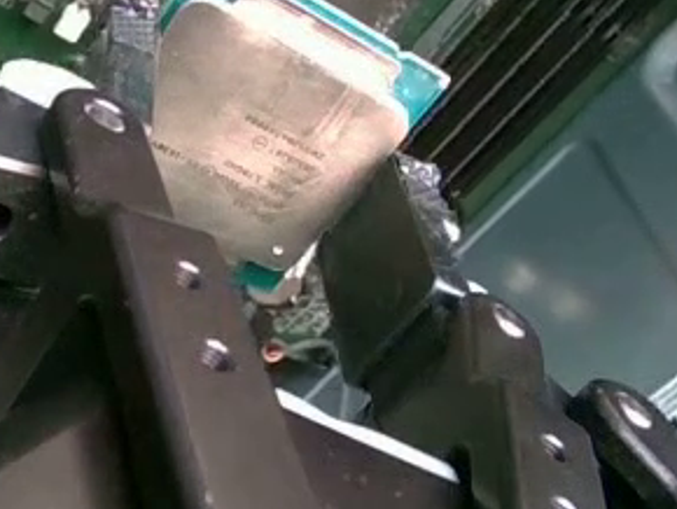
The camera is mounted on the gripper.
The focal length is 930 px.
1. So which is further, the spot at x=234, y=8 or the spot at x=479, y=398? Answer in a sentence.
The spot at x=234, y=8 is the more distant one.
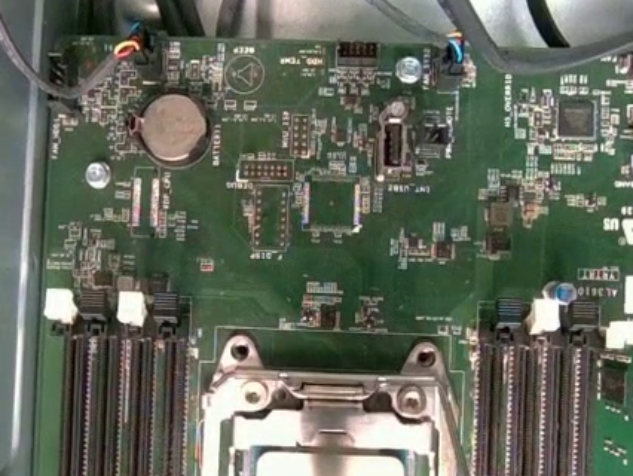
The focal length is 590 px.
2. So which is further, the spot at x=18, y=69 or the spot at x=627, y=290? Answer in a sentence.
The spot at x=627, y=290 is the more distant one.
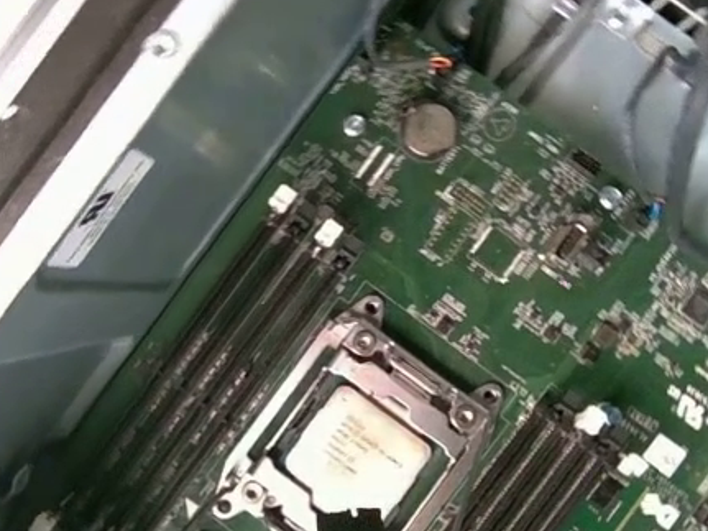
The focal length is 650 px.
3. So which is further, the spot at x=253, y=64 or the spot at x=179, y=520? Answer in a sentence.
The spot at x=179, y=520 is the more distant one.
